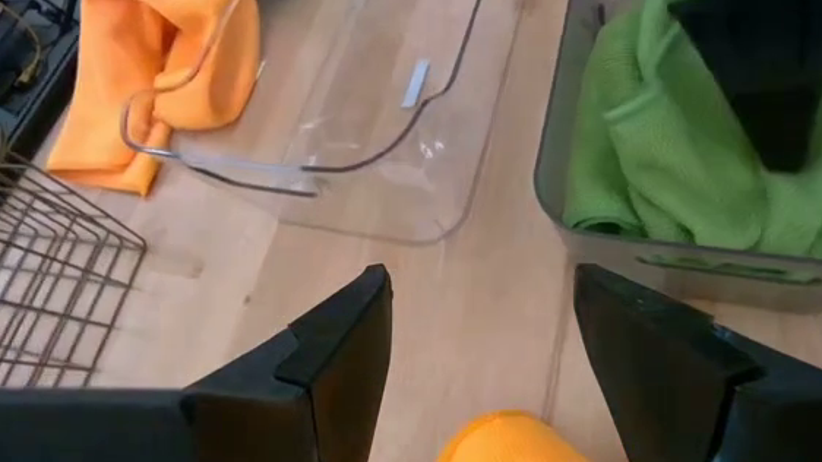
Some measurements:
Input: In its own camera frame, must the tool tip rise or drop to point straight at the orange-yellow towel @ (151, 13)?
Output: up
Input: Advance the TCP 0.16 m along its approach direction: would it remain short of the orange-yellow towel @ (151, 13)? Yes or no?
Output: yes
Input: can u tell if the green towel @ (672, 183) is left or right of gripper
Output: right
